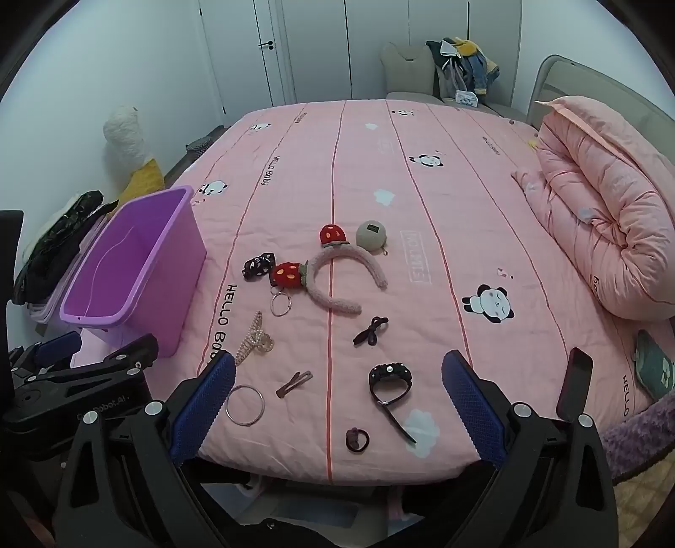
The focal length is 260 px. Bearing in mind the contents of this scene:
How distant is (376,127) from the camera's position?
1.002 m

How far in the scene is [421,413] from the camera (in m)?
0.361

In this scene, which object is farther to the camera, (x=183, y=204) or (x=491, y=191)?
(x=491, y=191)

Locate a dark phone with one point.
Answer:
(573, 384)

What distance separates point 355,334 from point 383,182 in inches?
19.58

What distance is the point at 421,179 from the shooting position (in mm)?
735

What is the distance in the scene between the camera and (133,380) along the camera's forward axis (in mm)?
83

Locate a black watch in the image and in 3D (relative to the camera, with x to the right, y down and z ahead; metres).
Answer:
(390, 377), at (0.081, 0.141, 0.388)

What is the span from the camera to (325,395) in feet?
1.291

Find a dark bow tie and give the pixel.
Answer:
(369, 331)

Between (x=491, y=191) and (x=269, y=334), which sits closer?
(x=269, y=334)

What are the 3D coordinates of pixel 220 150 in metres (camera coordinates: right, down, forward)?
(-0.548, -0.637, 0.987)

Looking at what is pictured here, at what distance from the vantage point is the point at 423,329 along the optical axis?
45.1 cm

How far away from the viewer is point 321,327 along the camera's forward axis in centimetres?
46.8

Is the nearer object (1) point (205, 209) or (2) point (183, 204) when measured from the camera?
(2) point (183, 204)

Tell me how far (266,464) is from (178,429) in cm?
36.9

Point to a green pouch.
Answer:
[653,371]

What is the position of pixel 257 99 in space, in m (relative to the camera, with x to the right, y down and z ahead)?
(-0.962, -2.216, 2.349)

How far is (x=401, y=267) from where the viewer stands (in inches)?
21.16

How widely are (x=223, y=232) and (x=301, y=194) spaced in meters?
0.246

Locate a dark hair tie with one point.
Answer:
(357,439)

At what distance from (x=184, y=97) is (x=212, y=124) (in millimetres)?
633

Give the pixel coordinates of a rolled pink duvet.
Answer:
(603, 219)
